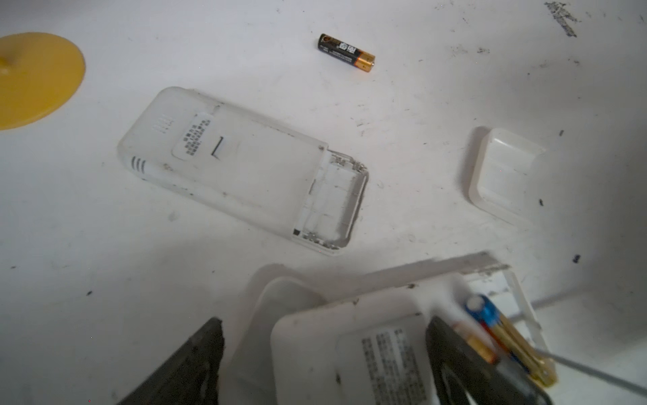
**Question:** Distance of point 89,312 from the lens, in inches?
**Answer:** 4.2 in

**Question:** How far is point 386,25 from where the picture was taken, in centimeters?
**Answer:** 19.0 cm

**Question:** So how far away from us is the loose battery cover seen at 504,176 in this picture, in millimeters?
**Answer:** 145 mm

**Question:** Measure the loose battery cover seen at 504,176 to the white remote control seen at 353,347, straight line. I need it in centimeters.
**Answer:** 13.5 cm

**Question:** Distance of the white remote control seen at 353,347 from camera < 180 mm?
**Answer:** yes

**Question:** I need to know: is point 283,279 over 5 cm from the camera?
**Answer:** yes

